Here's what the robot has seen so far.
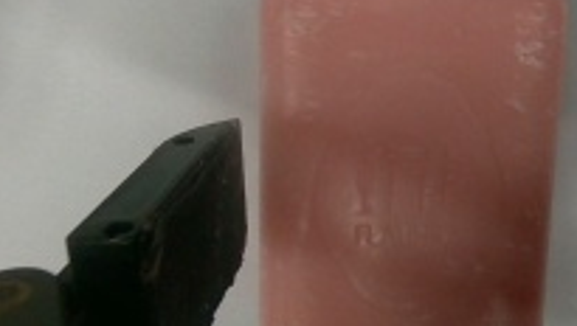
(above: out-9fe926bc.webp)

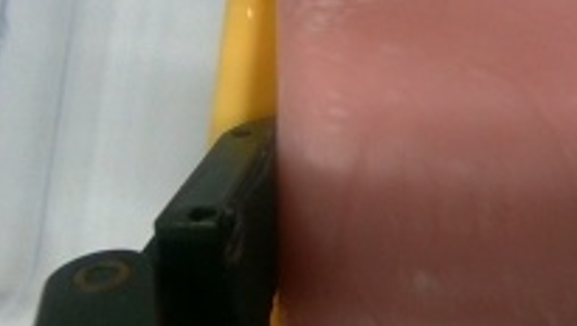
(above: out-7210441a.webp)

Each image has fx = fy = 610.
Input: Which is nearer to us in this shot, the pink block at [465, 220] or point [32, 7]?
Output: pink block at [465, 220]
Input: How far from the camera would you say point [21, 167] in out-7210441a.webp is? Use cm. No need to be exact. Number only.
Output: 16
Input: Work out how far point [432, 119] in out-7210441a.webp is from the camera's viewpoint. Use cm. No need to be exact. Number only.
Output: 7
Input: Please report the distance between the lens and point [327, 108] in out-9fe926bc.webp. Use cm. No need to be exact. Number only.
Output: 10
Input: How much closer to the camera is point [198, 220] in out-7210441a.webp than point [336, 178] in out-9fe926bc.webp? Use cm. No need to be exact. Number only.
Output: 4
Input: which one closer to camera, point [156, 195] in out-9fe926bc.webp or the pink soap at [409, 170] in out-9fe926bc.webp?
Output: point [156, 195] in out-9fe926bc.webp
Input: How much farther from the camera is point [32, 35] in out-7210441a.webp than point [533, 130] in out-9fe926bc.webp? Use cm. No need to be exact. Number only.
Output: 6
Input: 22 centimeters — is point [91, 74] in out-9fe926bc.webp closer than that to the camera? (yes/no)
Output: yes
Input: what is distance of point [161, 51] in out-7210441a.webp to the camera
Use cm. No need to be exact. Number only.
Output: 15
